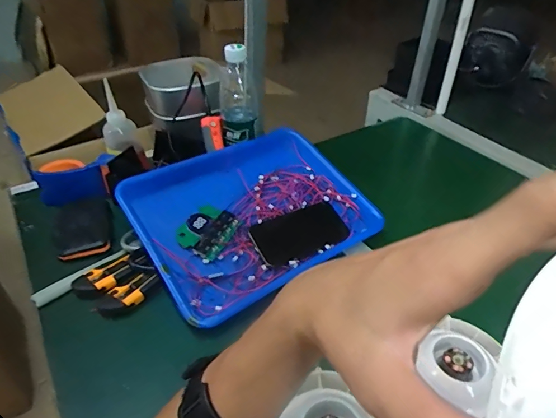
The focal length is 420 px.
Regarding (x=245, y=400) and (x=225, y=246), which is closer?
(x=245, y=400)

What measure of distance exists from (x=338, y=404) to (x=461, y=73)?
86.0cm

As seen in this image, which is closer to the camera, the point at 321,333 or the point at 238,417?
the point at 321,333

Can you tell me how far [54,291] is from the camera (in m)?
0.548

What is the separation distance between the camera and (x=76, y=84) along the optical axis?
3.706 ft

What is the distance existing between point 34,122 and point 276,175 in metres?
0.942

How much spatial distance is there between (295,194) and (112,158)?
12.15 inches

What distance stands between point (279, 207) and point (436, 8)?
1.878 ft

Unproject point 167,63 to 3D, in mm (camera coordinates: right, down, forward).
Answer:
(-210, -276, 800)

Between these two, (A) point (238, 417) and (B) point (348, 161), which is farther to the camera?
(B) point (348, 161)

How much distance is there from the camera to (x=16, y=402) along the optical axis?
1156 mm

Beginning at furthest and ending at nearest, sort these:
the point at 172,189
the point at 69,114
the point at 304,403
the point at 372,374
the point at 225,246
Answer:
the point at 69,114 > the point at 172,189 > the point at 225,246 > the point at 304,403 > the point at 372,374

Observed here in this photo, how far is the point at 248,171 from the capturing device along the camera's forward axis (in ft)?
2.260

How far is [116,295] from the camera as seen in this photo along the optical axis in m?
0.530

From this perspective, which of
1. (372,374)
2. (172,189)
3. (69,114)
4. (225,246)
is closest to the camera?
(372,374)

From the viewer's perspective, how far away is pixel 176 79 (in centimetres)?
81.9

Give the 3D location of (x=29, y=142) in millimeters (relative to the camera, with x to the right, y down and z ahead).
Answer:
(-784, -209, 1327)

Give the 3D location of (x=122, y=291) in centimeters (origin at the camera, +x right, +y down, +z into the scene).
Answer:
(-19.7, 10.5, 53.5)

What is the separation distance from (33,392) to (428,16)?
54.92 inches

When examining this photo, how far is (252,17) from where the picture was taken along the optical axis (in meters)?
0.654

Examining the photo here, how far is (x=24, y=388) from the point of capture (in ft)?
3.860

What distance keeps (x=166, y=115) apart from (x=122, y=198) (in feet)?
0.741

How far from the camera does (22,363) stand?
118.9 cm
